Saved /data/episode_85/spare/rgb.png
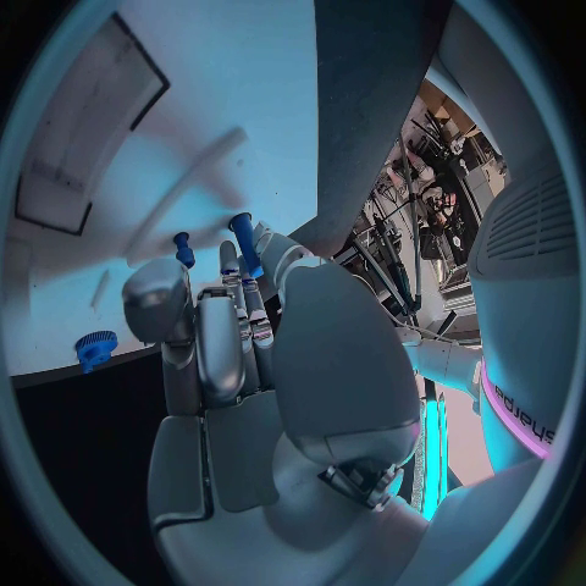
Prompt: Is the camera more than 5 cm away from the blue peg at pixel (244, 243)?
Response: Yep.

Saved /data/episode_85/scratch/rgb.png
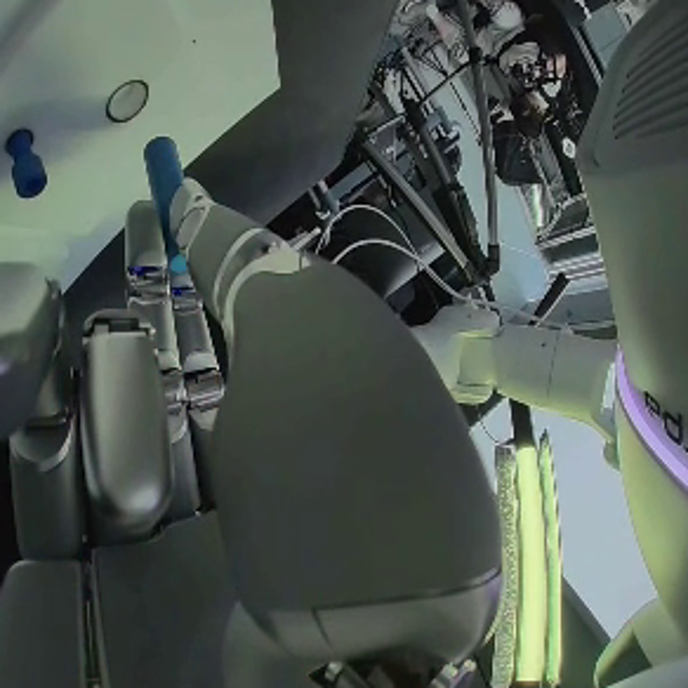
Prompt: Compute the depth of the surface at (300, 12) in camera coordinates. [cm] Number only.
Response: 14.9

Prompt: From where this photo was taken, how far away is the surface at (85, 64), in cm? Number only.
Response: 7.0

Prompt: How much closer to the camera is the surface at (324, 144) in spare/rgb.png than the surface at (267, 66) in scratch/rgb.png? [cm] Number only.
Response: 5.6

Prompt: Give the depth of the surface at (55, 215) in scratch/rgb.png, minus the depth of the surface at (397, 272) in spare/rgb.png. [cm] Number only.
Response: -50.2

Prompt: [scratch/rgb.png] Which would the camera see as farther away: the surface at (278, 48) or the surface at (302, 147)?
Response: surface at (302, 147)

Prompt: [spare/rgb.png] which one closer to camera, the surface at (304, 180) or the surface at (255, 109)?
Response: surface at (255, 109)

